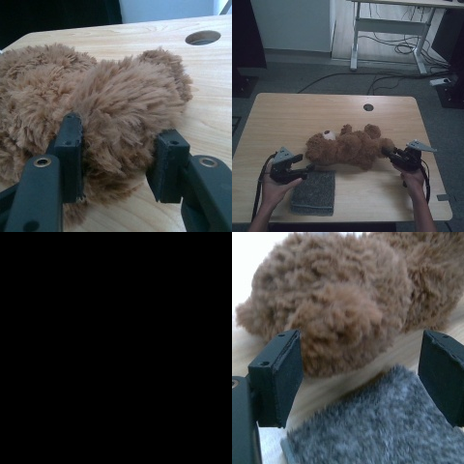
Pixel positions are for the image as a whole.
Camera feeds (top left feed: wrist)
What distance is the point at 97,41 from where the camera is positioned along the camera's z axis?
0.467 meters

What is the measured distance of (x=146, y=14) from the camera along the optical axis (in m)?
1.742

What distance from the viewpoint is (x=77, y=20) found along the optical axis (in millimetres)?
1453

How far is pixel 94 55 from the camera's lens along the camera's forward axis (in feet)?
1.352

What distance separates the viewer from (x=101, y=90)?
94 mm

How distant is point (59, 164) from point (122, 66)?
6.1cm

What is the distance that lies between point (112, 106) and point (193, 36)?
1.098 ft

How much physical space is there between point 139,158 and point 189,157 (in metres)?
0.019

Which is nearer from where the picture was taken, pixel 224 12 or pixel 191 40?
pixel 191 40

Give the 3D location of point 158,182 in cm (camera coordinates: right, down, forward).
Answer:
(1.7, 2.6, 8.4)

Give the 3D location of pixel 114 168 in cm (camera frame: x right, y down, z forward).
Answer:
(-0.1, 2.1, 8.5)

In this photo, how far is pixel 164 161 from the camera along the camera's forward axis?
0.080 metres

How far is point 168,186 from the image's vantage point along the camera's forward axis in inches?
3.26

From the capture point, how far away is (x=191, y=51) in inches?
13.09

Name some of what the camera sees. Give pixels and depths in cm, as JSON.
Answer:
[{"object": "bear", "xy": [117, 109], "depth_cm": 8.8}]

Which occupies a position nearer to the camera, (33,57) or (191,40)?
(33,57)

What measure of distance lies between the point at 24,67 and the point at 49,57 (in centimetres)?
2.4

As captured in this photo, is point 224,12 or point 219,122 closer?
point 219,122
